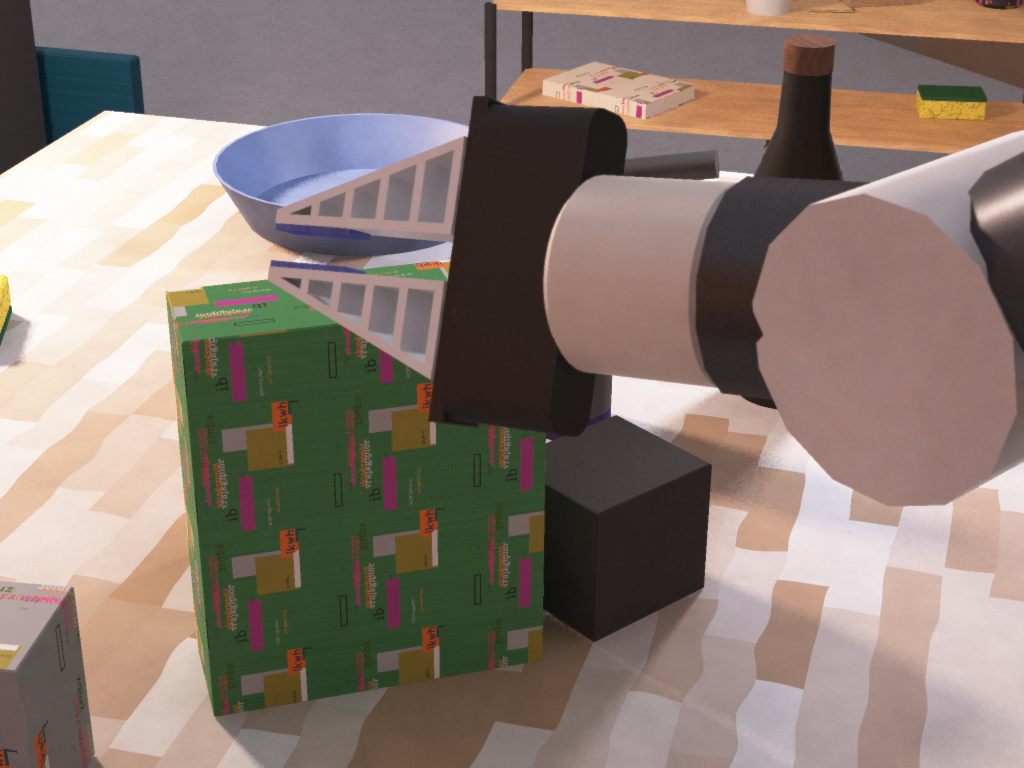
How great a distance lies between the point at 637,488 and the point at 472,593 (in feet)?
0.328

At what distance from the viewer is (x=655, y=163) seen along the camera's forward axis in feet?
4.390

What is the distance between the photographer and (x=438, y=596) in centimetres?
82.9

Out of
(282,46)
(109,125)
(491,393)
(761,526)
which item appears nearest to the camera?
(491,393)

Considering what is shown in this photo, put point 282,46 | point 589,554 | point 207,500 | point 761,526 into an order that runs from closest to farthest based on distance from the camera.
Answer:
point 207,500 → point 589,554 → point 761,526 → point 282,46

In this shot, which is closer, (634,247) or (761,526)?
(634,247)

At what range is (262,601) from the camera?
31.54 inches

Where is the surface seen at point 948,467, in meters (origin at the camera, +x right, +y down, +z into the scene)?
(0.110, 0.021, 0.437)

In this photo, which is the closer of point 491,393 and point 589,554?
point 491,393

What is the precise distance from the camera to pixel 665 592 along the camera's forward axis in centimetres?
90.2

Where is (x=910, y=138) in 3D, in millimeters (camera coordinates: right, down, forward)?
(570, -351, 2486)

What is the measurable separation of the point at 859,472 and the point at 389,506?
371 millimetres

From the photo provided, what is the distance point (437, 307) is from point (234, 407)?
230 millimetres

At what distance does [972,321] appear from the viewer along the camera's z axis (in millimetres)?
418

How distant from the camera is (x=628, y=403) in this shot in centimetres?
111.6

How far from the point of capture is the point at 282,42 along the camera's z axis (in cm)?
476.4

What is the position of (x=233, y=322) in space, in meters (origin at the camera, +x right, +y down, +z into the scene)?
(-0.120, -0.027, 0.753)

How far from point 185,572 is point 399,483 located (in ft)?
0.638

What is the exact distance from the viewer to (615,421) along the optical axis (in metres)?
0.930

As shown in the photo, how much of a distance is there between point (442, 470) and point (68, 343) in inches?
19.00

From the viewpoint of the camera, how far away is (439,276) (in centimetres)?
79.9

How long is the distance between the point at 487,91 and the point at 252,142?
1142 mm
